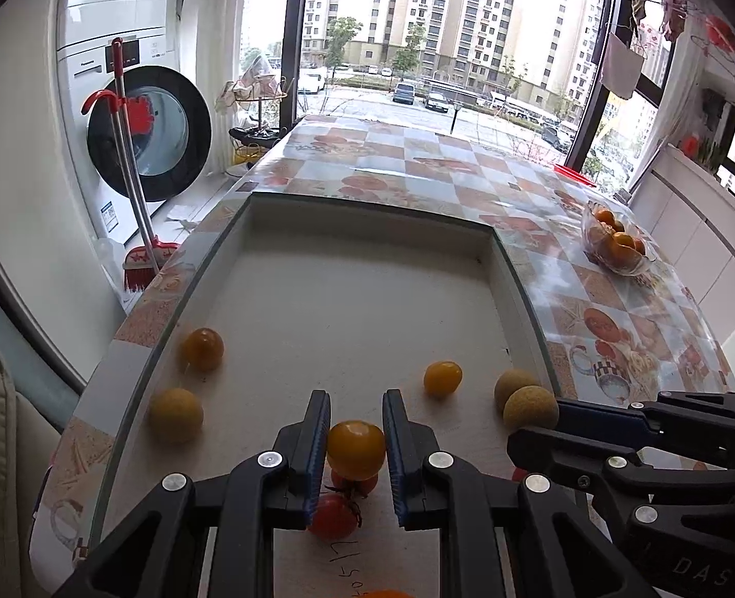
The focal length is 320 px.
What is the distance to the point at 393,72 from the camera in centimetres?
233.1

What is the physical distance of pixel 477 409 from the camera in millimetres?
168

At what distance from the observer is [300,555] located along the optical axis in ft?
0.328

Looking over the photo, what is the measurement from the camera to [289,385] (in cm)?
16.2

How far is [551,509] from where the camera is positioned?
53 mm

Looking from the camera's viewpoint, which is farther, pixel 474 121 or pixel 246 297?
pixel 474 121

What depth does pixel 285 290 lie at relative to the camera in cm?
21.2

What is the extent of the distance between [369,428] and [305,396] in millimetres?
60

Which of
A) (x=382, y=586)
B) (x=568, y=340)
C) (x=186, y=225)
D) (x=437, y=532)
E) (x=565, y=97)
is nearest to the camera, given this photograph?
(x=382, y=586)

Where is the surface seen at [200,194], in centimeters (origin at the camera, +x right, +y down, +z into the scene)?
(-81.8, -53.2, 135.4)

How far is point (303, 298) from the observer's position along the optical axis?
21.0 cm

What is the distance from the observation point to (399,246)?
0.266 meters

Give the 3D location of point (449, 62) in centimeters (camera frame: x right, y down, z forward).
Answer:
(75.6, -215.2, 221.2)

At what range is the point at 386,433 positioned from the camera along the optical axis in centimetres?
9.7

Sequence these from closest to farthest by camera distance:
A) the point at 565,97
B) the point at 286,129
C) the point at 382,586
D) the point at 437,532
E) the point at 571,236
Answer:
the point at 382,586, the point at 437,532, the point at 571,236, the point at 286,129, the point at 565,97

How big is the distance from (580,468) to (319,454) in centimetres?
8.7

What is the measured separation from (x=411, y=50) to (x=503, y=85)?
87.5cm

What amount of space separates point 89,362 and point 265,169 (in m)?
0.735

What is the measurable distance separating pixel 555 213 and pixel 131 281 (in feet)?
3.429

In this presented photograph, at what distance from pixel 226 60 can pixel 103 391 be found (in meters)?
1.654

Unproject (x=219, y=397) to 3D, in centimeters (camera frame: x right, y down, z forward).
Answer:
(-7.8, 5.1, 14.9)

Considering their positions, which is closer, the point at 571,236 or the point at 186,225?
the point at 571,236
